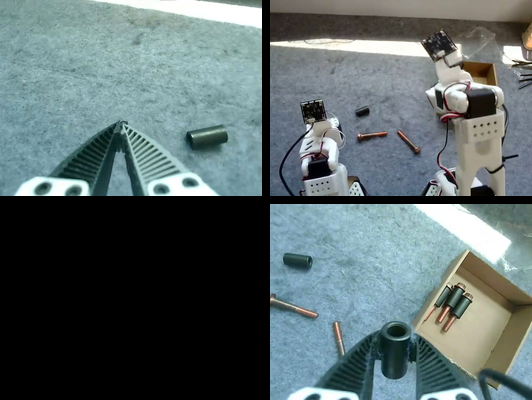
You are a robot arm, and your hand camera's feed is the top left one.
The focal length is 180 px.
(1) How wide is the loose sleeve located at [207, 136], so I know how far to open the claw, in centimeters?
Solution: about 1.6 cm
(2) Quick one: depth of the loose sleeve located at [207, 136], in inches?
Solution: about 6.8 in
